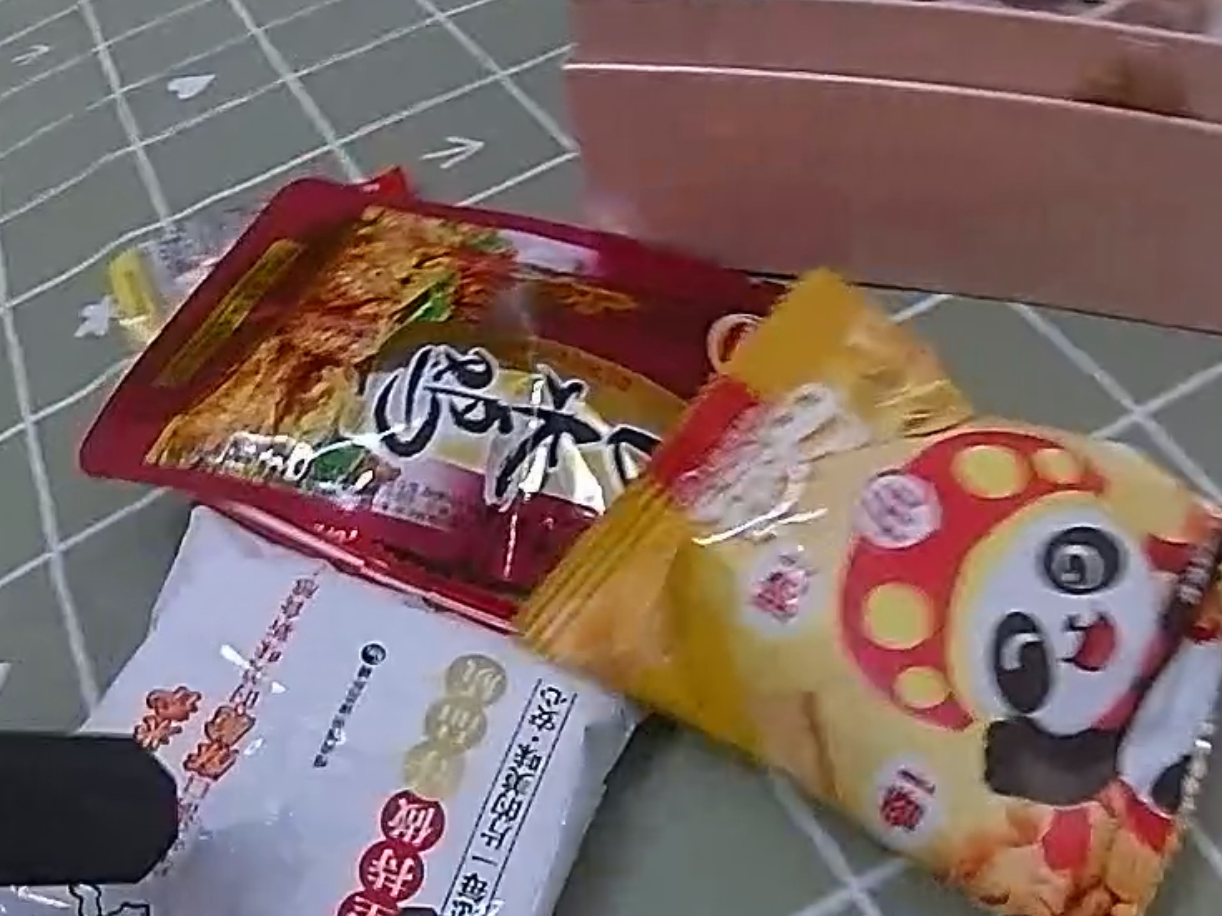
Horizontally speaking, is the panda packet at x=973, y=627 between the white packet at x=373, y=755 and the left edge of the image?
no
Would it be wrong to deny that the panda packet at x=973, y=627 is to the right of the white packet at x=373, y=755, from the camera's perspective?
yes
